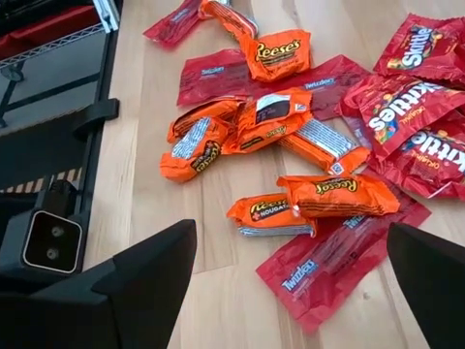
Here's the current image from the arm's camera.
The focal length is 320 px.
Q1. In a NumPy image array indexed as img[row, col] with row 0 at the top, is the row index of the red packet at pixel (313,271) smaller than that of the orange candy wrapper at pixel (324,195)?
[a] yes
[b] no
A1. b

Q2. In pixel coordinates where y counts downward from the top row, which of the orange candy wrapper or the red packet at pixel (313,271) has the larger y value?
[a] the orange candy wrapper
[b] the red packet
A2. b

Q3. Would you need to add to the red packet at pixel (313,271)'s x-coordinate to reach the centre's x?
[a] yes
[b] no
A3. b

